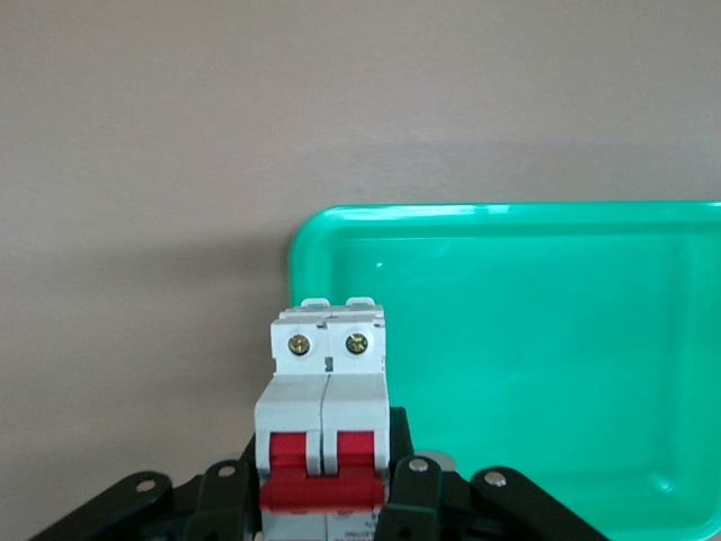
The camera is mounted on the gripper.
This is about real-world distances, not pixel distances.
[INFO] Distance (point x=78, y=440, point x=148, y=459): 0.052 m
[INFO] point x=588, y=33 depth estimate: 0.304 m
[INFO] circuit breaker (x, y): x=327, y=417
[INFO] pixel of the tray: x=508, y=211
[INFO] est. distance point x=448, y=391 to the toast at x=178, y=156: not in view
